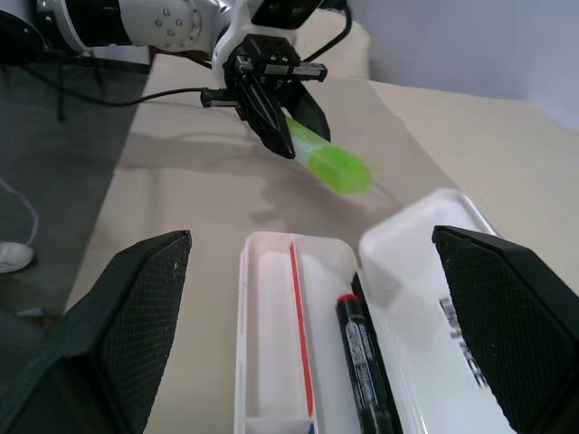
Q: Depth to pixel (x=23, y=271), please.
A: 1019 millimeters
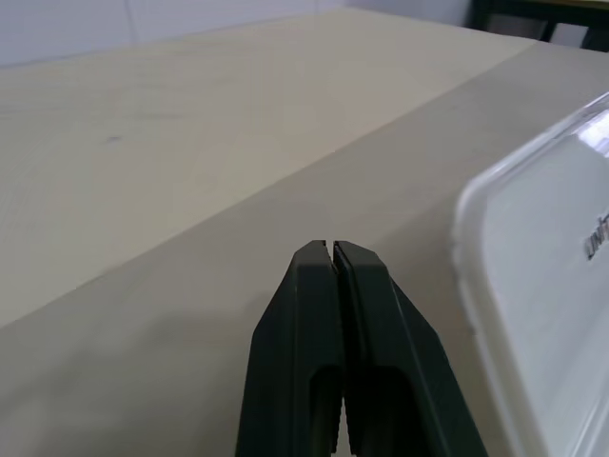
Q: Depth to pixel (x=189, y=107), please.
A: 331 millimeters
